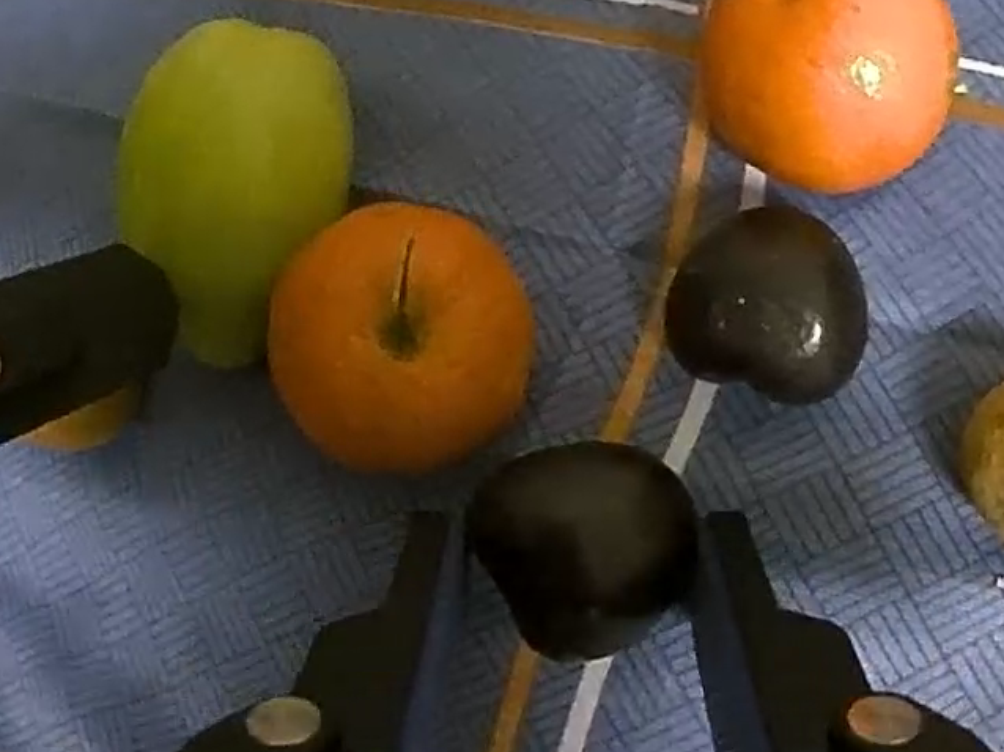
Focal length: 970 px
If the wrist camera rolled 180 degrees about its lens axis, on which side of the glossy black fruit located at <586, 535> would the small orange fruit located at <830, 46> appear, right or left?

left

If the glossy black fruit located at <586, 535> and the small orange fruit located at <830, 46> exchange spots in this image, where does the small orange fruit located at <830, 46> sit relative to the glossy black fruit located at <586, 535>, left or right?

left

If a banner gradually covered the image from the top down, which of the small orange fruit located at <830, 46> or the glossy black fruit located at <586, 535> would be hidden first?

the small orange fruit

